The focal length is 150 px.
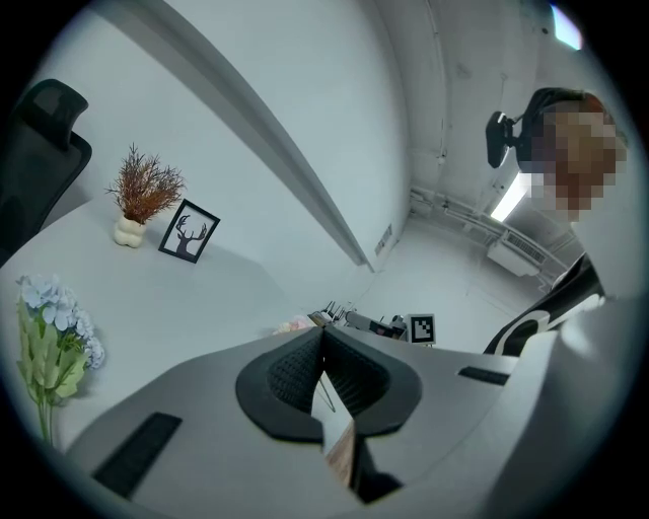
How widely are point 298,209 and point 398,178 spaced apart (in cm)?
157.6

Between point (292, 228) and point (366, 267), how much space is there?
192.0 cm

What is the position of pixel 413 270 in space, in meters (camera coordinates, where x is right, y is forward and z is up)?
(1.767, 2.714, -0.285)

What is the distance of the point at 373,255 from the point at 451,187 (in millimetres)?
1726

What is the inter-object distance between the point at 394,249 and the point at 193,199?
3.283 m

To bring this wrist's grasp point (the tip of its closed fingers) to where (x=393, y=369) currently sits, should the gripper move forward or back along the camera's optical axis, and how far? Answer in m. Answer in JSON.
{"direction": "back", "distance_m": 0.056}

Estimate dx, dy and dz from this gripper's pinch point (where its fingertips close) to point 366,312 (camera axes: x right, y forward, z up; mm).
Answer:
(847, 2692, -1062)

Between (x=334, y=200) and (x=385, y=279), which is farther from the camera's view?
(x=385, y=279)

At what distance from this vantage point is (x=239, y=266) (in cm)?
80.6

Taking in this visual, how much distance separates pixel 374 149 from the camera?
47.61 inches

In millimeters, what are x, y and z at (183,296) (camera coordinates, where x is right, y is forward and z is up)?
(-373, 316, -110)

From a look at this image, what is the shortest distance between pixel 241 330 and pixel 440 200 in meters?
3.091

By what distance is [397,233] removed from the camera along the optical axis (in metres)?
2.923

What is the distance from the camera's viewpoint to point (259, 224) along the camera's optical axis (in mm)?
960

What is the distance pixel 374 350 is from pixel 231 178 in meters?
0.938

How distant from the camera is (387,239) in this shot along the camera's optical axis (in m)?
2.659

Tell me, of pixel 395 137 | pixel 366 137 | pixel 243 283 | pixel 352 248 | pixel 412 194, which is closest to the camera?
pixel 243 283

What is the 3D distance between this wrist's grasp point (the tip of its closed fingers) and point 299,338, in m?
0.030

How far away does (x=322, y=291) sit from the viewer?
2.067m

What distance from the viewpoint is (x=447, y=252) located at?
248.2 cm

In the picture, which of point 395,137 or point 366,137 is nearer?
point 366,137

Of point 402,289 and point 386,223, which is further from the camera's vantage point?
point 402,289

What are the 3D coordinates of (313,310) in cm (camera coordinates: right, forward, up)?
(-12.9, 214.9, -80.7)

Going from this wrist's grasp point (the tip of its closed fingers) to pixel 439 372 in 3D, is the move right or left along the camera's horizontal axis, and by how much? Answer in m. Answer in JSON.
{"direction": "right", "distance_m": 0.041}

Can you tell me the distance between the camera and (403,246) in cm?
299.0

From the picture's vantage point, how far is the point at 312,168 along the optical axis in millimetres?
872

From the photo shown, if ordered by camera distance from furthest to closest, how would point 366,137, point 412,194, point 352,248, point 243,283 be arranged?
point 412,194
point 352,248
point 366,137
point 243,283
